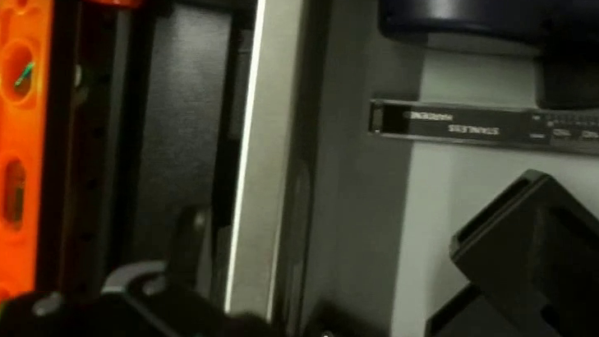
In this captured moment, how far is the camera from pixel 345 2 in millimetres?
262

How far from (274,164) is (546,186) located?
9.9 centimetres

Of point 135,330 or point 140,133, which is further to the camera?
point 140,133

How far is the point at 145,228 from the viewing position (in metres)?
0.287

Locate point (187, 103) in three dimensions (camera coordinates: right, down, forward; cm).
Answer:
(-5.2, -3.1, 27.8)

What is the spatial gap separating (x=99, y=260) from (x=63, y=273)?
1.7 cm

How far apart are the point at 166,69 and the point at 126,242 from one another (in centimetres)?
8.6

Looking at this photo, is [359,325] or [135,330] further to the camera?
[359,325]

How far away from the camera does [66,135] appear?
0.263m

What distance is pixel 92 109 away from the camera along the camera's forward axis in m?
0.274

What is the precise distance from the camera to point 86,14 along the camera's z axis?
0.270 m

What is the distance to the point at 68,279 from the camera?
278 mm

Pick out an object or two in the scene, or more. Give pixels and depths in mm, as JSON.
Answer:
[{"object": "dark caliper", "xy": [578, 132], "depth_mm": 243}]

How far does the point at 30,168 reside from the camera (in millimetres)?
255

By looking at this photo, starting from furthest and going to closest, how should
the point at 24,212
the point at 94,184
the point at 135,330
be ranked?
the point at 94,184, the point at 24,212, the point at 135,330

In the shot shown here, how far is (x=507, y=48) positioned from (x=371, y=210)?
88 millimetres

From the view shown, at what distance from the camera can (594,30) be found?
0.661ft

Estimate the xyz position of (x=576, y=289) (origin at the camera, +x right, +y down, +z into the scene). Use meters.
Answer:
(0.062, 0.027, 0.142)
